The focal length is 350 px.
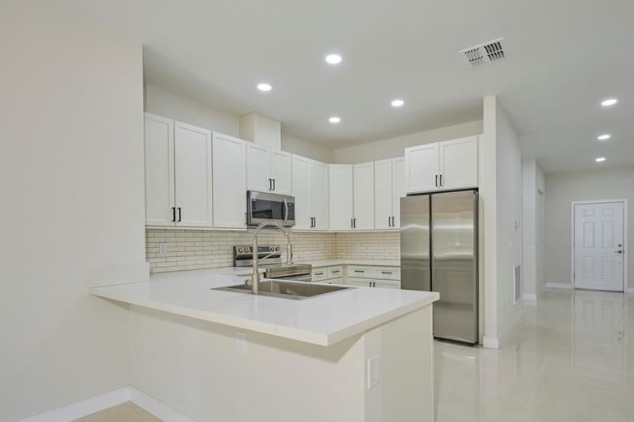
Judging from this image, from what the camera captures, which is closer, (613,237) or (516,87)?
(516,87)

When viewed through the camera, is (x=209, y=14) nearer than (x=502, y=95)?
Yes

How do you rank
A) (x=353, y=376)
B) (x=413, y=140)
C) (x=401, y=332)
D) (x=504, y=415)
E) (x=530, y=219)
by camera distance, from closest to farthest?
(x=353, y=376), (x=401, y=332), (x=504, y=415), (x=413, y=140), (x=530, y=219)

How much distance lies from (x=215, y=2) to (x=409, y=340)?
2385 mm

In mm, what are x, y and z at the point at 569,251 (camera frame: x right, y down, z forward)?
(5882, 956, 7825)

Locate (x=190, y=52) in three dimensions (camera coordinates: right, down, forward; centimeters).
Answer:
(-101, -128, 303)

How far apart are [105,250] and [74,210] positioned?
330 mm

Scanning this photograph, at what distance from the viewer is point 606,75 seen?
127 inches

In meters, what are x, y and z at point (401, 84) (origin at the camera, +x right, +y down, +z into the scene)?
(0.86, -1.25, 3.56)

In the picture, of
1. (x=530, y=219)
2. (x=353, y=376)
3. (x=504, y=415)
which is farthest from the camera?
(x=530, y=219)

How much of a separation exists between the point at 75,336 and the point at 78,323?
87 millimetres

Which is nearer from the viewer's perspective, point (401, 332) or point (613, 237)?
point (401, 332)

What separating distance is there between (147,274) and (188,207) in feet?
2.97

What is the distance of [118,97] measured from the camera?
2756 millimetres

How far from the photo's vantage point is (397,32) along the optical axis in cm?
267

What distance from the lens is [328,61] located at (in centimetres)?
316

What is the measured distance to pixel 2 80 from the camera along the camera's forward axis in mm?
2297

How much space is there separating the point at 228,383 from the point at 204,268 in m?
2.25

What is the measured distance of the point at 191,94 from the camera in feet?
12.7

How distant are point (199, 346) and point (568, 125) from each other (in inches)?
206

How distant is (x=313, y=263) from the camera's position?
4.78 meters

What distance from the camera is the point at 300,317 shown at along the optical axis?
1438 mm

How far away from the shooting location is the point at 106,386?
258cm
